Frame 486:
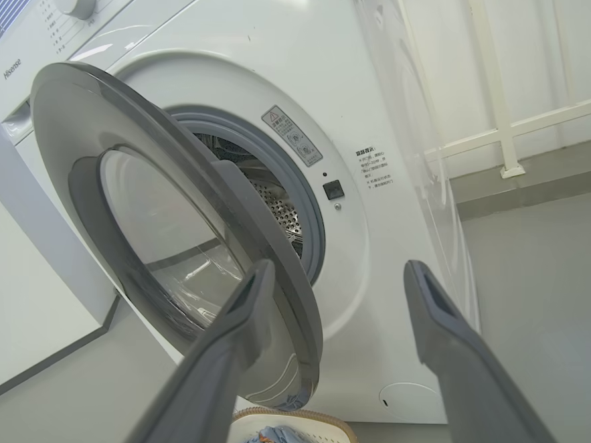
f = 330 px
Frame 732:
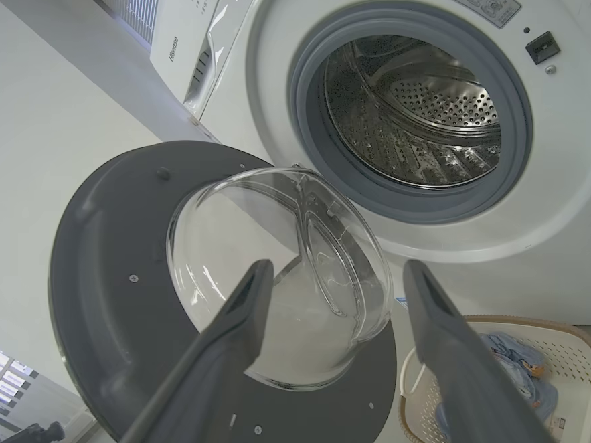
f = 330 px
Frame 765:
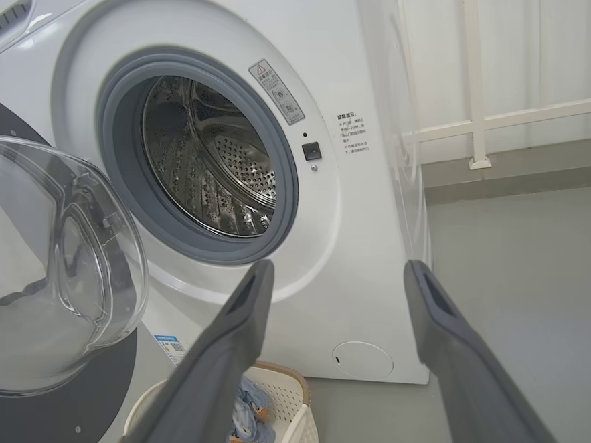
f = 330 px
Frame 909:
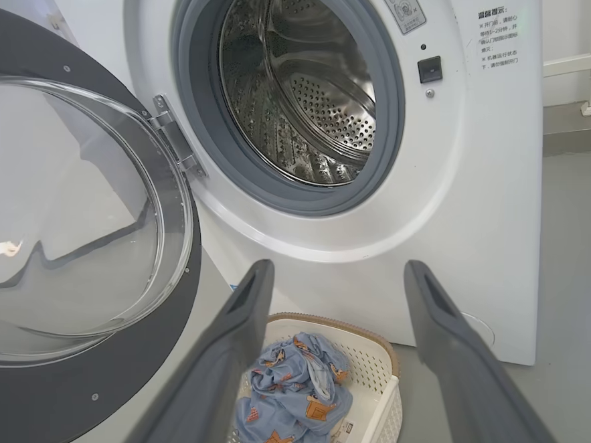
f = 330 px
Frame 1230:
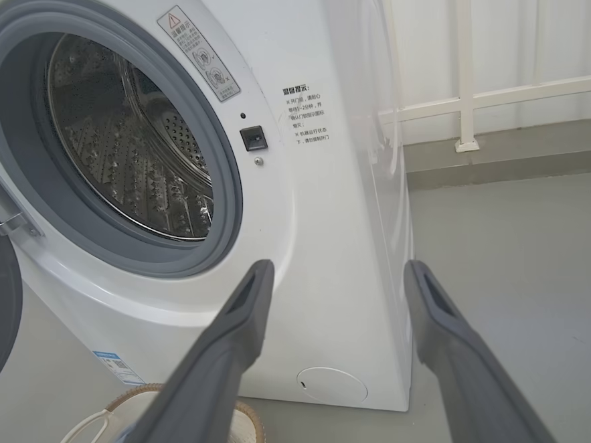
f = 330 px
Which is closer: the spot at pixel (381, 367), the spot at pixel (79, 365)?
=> The spot at pixel (381, 367), by the look of it.
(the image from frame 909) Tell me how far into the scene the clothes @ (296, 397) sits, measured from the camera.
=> Close to 46.1 cm.
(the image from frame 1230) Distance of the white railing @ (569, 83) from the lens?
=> About 75.4 cm from the camera.
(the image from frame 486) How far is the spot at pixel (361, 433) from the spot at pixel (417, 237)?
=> roughly 41.2 cm
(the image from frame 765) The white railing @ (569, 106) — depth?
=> 84.2 cm.
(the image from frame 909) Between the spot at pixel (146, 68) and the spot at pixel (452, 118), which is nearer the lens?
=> The spot at pixel (452, 118) is closer to the camera.
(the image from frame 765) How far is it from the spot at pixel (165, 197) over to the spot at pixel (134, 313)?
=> Somewhere around 23.4 cm.
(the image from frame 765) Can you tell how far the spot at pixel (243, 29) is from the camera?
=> About 34.8 cm.
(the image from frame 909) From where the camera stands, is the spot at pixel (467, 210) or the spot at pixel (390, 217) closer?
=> That's the spot at pixel (467, 210).
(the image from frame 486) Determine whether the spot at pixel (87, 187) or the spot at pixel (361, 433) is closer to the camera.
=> The closer one is the spot at pixel (87, 187).
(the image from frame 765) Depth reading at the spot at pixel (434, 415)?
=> It's roughly 49.6 cm from the lens.
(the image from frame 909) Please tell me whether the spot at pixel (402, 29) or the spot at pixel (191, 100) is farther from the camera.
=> That would be the spot at pixel (191, 100).
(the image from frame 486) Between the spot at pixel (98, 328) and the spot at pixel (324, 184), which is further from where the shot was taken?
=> Probably the spot at pixel (98, 328).
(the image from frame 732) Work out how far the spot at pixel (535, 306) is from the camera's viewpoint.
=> Close to 48.5 cm.
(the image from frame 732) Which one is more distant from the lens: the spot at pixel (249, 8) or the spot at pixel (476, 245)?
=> The spot at pixel (476, 245) is further away.
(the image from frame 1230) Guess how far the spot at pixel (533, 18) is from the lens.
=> Looks like 71.7 cm.
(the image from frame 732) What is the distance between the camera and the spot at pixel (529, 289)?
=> Approximately 46.1 cm.
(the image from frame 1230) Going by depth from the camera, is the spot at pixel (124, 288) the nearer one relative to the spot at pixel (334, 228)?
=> no
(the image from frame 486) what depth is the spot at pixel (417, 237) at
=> 35.2 cm.
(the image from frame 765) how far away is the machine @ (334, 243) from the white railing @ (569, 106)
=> Roughly 90.5 cm in a straight line.
